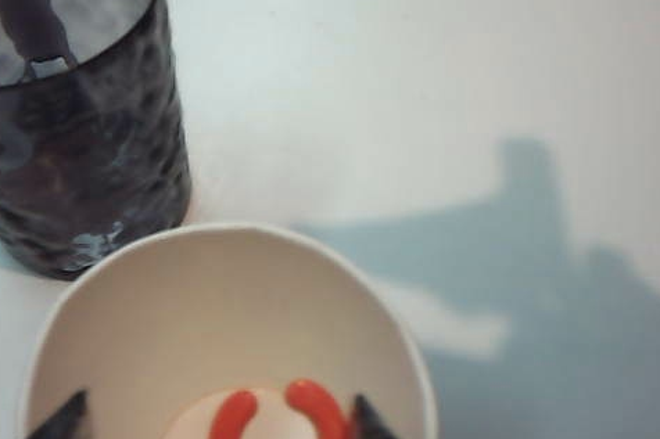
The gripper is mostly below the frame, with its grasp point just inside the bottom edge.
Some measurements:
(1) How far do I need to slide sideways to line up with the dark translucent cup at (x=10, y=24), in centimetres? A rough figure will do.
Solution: left by 8 centimetres
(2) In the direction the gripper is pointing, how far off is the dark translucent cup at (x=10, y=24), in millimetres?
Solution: 143 millimetres
